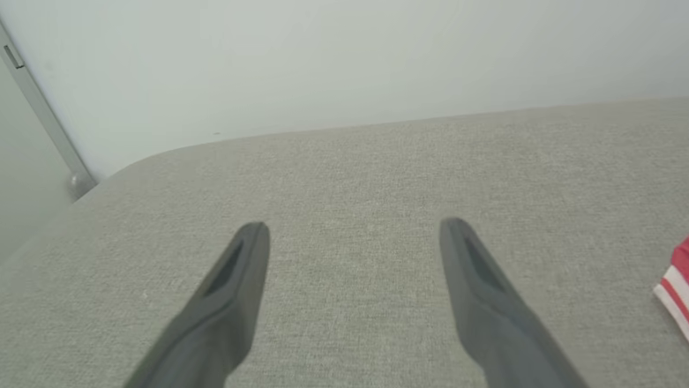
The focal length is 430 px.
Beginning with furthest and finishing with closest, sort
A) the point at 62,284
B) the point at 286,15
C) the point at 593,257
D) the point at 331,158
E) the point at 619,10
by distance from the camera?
1. the point at 286,15
2. the point at 619,10
3. the point at 331,158
4. the point at 62,284
5. the point at 593,257

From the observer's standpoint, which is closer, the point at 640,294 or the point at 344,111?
the point at 640,294

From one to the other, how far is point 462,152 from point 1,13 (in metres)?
0.75

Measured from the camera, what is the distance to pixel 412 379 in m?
0.19

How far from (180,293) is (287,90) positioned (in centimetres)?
43.6

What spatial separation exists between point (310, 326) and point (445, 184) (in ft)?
0.48

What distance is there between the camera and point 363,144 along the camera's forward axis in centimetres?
41.7

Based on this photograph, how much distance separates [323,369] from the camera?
0.20 m

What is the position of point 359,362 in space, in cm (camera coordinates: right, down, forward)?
(0.7, 7.9, 20.1)

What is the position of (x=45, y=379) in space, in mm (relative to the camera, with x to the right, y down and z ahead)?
(-162, 101, 238)

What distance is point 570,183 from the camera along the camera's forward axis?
27.9 cm

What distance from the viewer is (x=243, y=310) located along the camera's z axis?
8.9 cm

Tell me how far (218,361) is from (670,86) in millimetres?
654

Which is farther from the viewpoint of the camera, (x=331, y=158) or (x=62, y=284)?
(x=331, y=158)

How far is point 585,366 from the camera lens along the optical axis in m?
0.17

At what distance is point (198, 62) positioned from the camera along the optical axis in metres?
0.66

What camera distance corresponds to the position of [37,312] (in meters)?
0.29

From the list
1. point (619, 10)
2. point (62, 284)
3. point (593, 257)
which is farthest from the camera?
point (619, 10)

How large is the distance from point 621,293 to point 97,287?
318mm

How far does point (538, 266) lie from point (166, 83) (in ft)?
2.09

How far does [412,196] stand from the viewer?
30.5cm

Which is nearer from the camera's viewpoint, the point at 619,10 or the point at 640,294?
the point at 640,294

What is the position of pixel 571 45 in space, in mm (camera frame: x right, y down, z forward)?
(288, -190, 527)
